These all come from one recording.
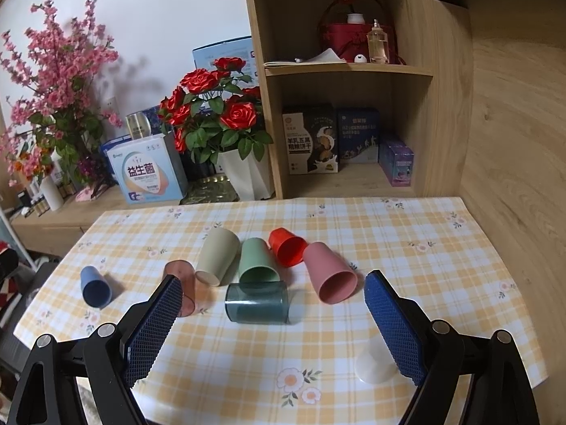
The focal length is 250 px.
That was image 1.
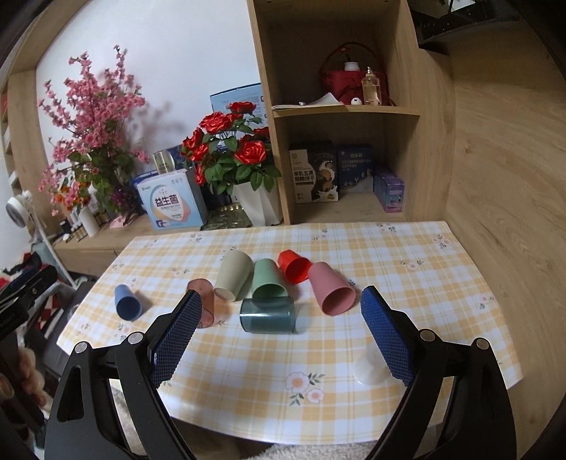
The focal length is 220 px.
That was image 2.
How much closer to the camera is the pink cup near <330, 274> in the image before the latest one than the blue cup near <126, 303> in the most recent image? 3.3 in
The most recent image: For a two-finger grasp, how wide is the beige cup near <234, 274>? 2.5 in
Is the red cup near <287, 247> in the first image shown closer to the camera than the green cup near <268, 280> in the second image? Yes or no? no
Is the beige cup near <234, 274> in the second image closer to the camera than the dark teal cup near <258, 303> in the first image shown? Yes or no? no
